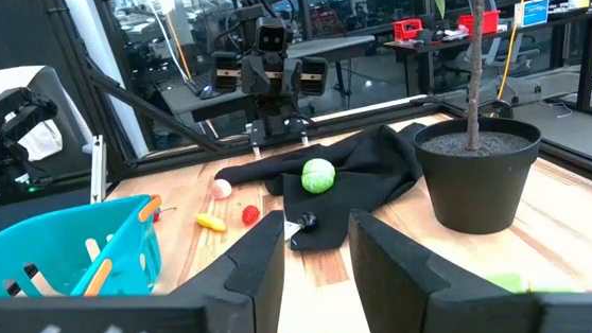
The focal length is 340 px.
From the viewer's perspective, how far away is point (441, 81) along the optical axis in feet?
9.526

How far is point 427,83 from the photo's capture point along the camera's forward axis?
269.8 cm

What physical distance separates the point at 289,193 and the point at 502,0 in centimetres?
328.0

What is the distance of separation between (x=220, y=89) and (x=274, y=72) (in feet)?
0.306

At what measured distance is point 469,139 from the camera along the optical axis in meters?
0.370

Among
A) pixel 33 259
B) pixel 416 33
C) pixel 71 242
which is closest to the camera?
pixel 33 259

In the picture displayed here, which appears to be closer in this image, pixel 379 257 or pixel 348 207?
pixel 379 257

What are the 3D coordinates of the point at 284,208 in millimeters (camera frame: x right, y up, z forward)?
(-16, -60, 491)

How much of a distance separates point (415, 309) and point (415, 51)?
2536mm

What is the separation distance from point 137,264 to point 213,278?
31.9cm

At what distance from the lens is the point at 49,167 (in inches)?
67.17

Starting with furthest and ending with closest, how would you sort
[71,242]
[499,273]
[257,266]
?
[71,242] > [499,273] > [257,266]

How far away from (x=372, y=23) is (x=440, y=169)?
317.8 cm

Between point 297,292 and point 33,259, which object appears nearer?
point 297,292

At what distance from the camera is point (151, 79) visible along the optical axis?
3.531 m

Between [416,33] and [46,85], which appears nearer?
[46,85]

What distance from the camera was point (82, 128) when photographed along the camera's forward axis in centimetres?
177.6

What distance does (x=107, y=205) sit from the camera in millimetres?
405

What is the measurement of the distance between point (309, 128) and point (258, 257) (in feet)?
2.359

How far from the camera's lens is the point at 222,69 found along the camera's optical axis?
1.802ft

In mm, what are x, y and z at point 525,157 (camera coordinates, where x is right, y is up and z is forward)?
(212, 8, 320)

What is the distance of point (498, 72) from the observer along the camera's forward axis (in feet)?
9.551

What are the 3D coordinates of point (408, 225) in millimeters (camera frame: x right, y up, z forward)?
(133, -69, 408)
